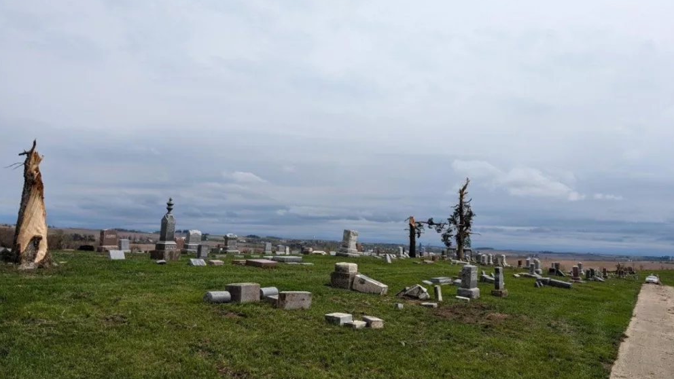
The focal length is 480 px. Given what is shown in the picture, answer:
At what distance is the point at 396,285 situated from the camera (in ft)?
64.2

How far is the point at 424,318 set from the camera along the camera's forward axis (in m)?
13.5

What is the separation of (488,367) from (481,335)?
2.74 meters

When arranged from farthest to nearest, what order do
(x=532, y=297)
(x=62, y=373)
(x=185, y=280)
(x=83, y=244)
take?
1. (x=83, y=244)
2. (x=532, y=297)
3. (x=185, y=280)
4. (x=62, y=373)

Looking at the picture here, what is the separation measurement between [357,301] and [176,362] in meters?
7.26

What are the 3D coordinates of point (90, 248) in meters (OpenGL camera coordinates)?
(-14.68, -3.50, -28.29)

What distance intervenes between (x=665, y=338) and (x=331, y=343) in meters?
11.3

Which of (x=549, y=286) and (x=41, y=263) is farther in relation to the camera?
(x=549, y=286)

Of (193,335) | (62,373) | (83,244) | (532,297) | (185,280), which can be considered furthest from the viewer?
(83,244)

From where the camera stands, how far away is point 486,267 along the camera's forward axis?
39630 millimetres

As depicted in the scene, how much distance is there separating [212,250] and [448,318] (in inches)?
866

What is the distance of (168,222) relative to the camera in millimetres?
24263

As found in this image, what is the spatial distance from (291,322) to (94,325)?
4.18 m

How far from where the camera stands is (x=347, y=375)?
27.7 feet

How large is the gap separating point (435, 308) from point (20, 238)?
44.9 feet

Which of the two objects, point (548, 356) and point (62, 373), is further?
point (548, 356)

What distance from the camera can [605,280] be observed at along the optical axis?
38.3 metres

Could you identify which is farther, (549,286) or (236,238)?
(236,238)

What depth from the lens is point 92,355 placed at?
8.10 meters

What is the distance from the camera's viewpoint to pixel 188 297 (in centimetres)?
1238

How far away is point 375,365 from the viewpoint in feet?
29.8

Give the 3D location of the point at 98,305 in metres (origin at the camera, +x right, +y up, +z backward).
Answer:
(-5.31, -2.60, -10.62)

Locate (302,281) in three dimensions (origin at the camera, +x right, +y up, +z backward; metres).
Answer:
(-1.25, -3.35, -17.34)
